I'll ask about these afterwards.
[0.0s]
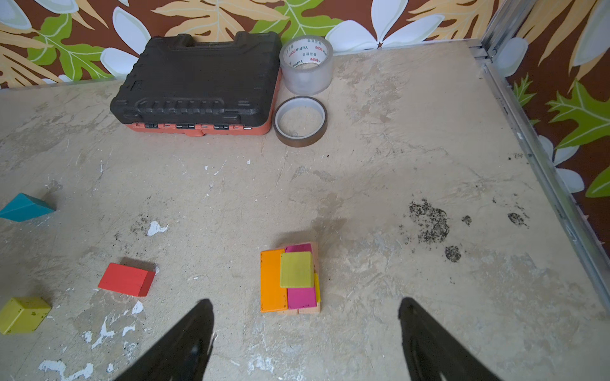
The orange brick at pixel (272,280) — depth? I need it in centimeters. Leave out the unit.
23.1
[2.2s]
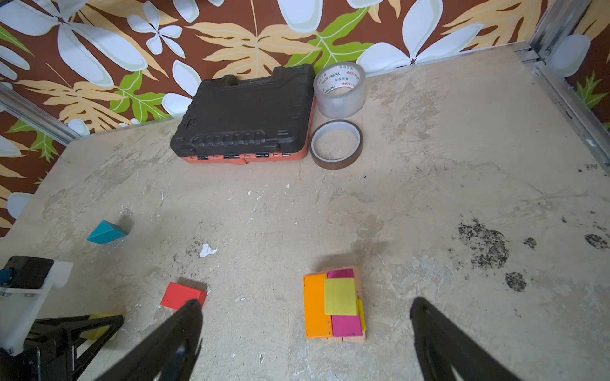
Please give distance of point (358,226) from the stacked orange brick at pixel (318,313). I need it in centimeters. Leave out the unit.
12.4
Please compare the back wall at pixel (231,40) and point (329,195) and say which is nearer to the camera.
point (329,195)
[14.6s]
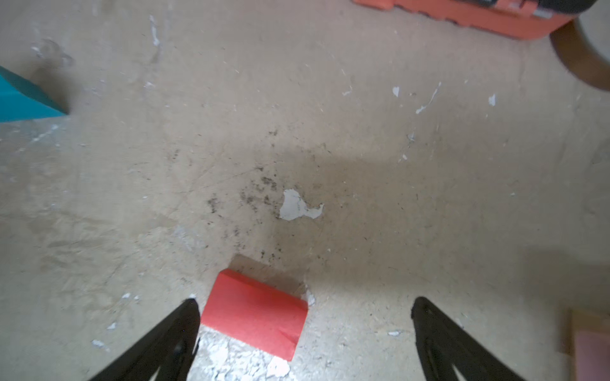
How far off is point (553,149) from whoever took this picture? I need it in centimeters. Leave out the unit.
15.5
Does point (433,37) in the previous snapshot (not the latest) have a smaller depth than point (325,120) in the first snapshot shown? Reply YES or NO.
NO
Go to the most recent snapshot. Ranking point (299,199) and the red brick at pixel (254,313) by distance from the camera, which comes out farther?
point (299,199)
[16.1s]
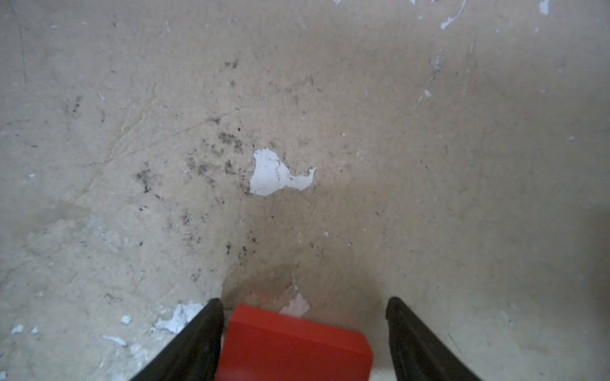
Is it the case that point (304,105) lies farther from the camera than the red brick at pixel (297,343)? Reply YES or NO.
YES
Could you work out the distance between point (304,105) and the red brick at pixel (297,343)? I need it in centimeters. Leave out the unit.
9.5
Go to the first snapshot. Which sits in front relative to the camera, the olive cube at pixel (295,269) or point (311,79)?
olive cube at pixel (295,269)
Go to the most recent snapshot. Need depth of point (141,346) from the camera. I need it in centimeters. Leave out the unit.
9.5
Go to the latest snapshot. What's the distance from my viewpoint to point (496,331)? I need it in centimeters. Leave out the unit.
10.4
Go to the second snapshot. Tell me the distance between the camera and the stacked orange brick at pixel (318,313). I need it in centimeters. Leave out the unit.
22.9
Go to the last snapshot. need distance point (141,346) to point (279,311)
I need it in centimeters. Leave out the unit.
6.3
